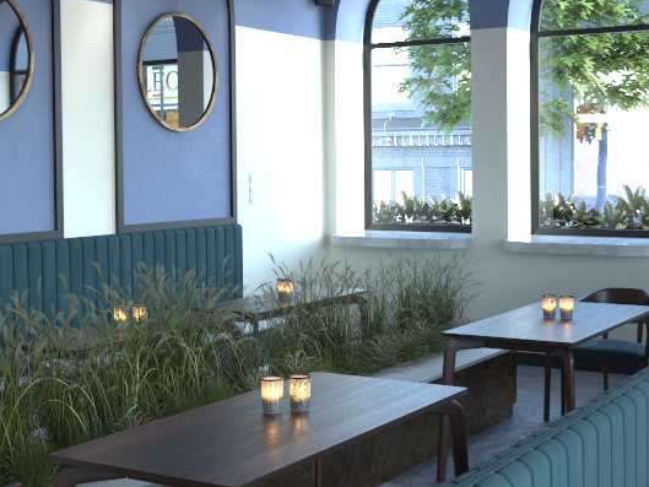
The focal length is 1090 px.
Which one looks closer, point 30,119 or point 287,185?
point 30,119

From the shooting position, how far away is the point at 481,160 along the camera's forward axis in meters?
8.69

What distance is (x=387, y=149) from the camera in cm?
974

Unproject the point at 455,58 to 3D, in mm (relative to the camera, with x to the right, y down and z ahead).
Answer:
(1136, -1602, 9303)

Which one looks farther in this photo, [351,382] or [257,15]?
[257,15]

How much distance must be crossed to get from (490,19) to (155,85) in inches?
109

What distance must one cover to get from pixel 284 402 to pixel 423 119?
589 cm

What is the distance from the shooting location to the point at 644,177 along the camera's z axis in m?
8.48

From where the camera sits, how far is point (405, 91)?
9589 millimetres

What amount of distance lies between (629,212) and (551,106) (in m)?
1.09

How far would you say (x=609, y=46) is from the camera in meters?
8.56

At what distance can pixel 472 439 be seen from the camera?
6345mm

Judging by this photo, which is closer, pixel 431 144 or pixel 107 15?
pixel 107 15

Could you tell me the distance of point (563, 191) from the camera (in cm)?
885

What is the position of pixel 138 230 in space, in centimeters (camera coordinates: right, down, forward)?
(-127, -10, 751)

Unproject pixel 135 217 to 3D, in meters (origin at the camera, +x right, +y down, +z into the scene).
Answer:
(-1.29, -0.18, 7.52)

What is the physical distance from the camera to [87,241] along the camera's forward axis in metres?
7.05

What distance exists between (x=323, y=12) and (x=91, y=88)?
2.89m

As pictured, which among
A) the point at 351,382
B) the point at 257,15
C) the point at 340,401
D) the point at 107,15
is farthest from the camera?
the point at 257,15

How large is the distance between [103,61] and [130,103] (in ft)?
1.20

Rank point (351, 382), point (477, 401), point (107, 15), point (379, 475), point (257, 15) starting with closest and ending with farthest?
point (351, 382), point (379, 475), point (477, 401), point (107, 15), point (257, 15)

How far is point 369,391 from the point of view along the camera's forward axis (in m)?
4.11

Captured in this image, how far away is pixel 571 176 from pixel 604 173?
0.28 meters
